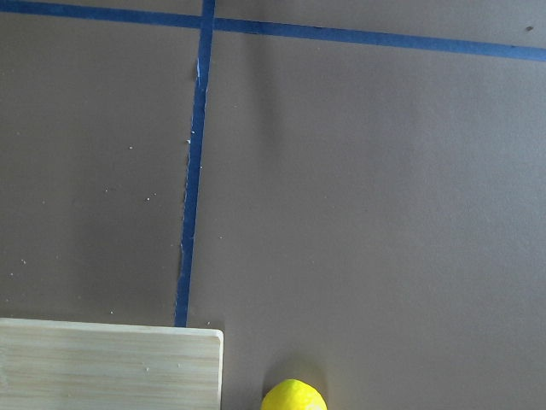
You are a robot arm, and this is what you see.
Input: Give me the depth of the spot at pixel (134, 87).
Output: approximately 319 mm
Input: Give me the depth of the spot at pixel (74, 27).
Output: approximately 318 mm
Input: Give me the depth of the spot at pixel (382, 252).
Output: approximately 323 mm
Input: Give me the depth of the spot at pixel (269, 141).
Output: approximately 321 mm
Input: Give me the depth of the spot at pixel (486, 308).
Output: approximately 325 mm
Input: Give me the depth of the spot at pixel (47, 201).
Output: approximately 318 mm
